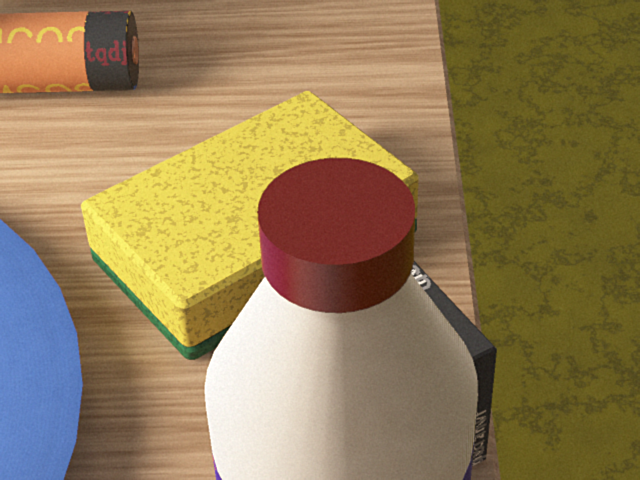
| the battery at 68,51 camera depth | 20.8 inches |
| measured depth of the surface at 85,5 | 23.6 inches |
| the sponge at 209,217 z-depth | 17.8 inches |
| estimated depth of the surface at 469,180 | 68.2 inches |
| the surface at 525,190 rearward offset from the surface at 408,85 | 45.9 inches |
